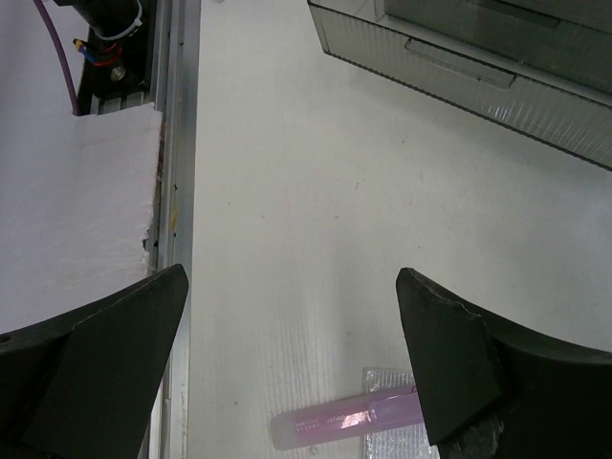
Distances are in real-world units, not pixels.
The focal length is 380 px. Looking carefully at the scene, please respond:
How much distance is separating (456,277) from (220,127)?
0.866ft

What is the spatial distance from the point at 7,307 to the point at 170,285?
0.347 m

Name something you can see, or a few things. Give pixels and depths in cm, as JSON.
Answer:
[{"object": "pink tube", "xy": [349, 418], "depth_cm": 25.2}]

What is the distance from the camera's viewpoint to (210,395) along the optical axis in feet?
0.966

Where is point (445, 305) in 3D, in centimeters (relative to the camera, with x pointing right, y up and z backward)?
(3.8, -1.9, -10.2)

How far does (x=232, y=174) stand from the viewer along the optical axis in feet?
1.171

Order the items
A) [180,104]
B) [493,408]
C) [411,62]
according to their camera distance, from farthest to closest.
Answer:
1. [180,104]
2. [411,62]
3. [493,408]

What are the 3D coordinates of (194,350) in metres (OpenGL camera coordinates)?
(-0.093, -0.096, -0.310)

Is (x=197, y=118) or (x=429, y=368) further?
(x=197, y=118)

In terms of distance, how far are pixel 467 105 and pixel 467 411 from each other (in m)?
0.224

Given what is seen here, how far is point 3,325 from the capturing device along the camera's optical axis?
364 millimetres

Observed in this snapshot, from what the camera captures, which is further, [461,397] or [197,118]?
[197,118]

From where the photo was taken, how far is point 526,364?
6.3cm

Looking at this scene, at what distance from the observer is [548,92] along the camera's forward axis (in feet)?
0.666

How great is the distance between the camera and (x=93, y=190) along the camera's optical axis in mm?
391

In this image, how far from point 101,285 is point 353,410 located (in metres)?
0.254

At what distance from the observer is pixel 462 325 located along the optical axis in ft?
0.294

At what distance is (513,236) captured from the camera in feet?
0.915
